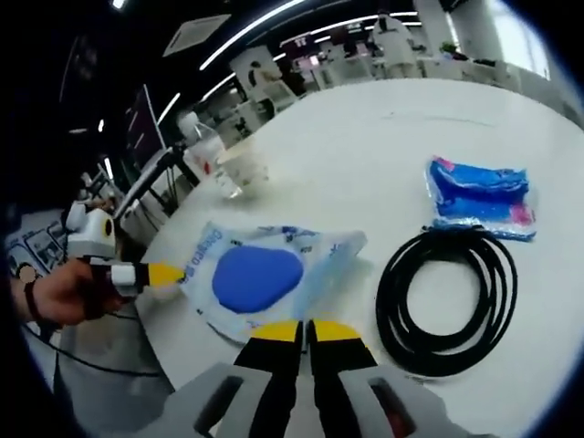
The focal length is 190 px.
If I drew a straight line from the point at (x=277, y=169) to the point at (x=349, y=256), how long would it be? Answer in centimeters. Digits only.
25.5
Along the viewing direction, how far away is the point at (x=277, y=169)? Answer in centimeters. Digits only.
35.3
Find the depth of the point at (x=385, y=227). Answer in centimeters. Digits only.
17.7
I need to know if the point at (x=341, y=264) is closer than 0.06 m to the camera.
Nope
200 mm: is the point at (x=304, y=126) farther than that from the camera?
Yep
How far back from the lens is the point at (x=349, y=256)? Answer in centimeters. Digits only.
15.2
